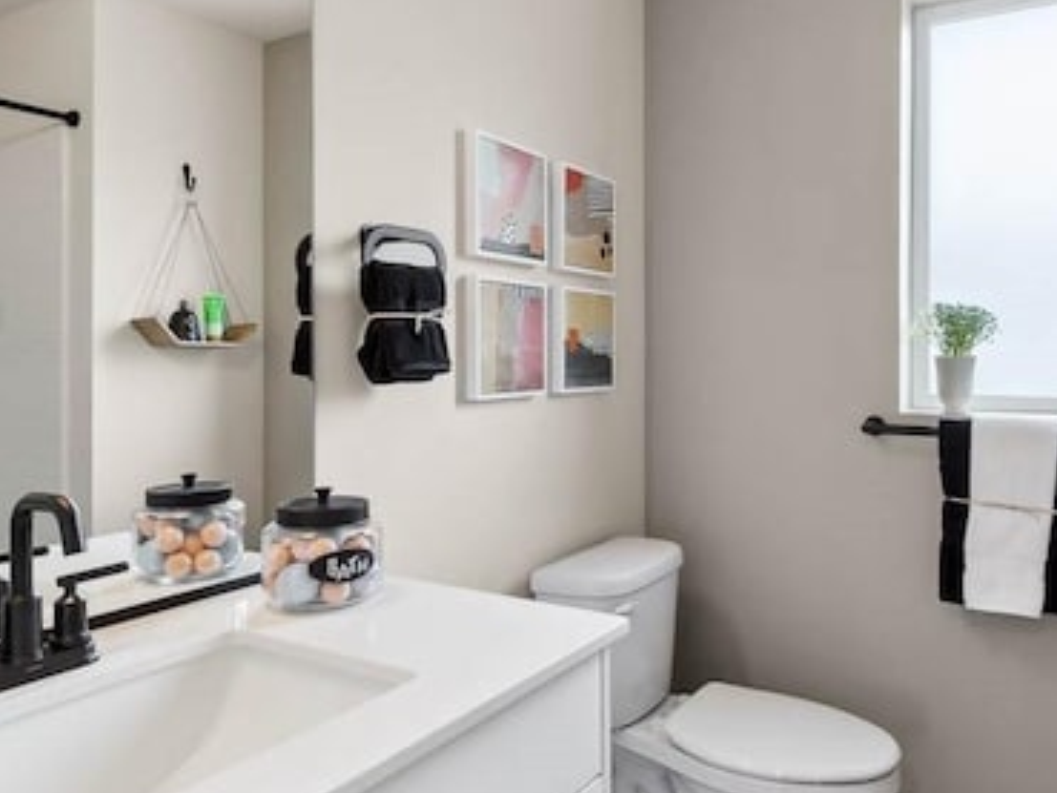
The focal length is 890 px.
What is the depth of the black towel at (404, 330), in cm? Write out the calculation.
Opposite edges: (402, 262), (402, 383)
True size ≈ 20.2 cm
Apparent size = 383 - 262 = 121 px
Depth = focal length · true size / apparent size = 890 · 20.2 / 121 = 148.6 cm
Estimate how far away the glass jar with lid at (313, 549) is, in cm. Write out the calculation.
Opposite edges: (321, 486), (320, 611)
True size ≈ 16.8 cm
Apparent size = √((321 - 320)² + (611 - 486)²) = 125 px
Depth = focal length · true size / apparent size = 890 · 16.8 / 125 = 119.6 cm
